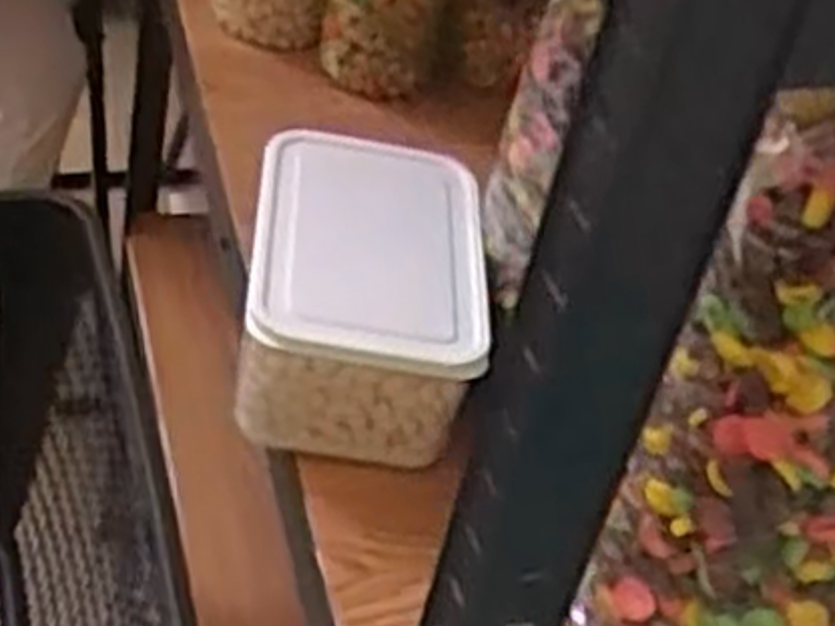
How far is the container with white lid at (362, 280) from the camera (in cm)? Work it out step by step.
Opposite edges: (365, 138), (365, 466)
Actual size ≈ 19.0 cm
Apparent size = 466 − 138 = 328 px
Focal length ≈ 1480 px
Depth = focal length × actual size / apparent size = 1480 × 19.0 / 328 = 85.7 cm
